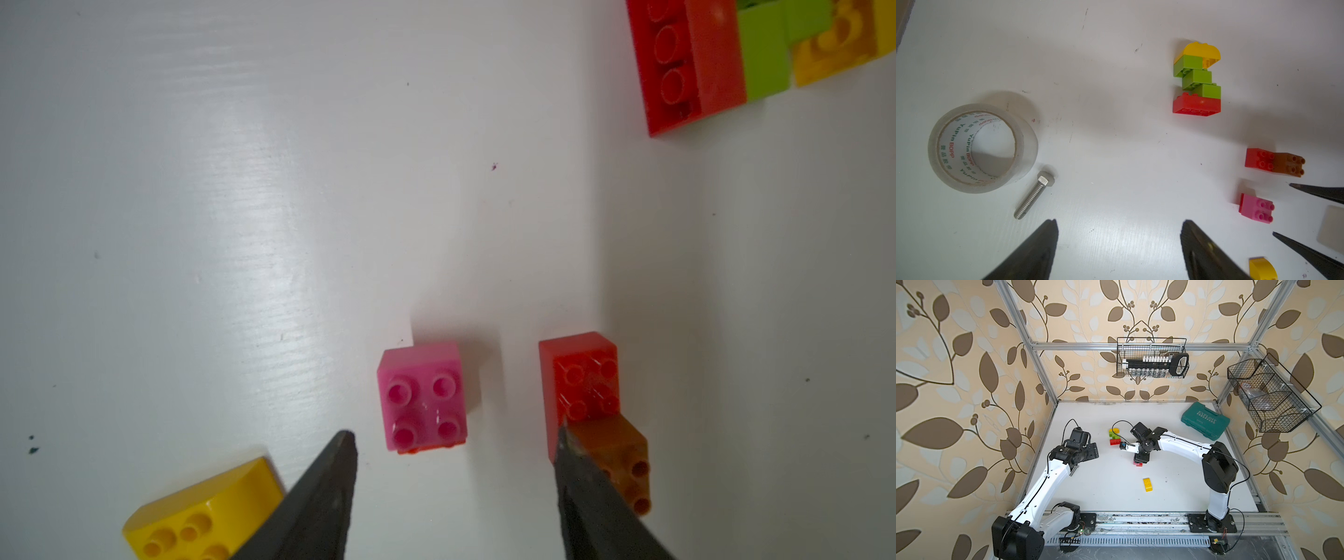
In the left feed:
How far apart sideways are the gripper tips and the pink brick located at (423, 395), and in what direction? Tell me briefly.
Around 1.1 centimetres to the left.
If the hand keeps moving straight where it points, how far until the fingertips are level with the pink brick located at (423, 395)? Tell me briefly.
2.5 centimetres along the approach axis.
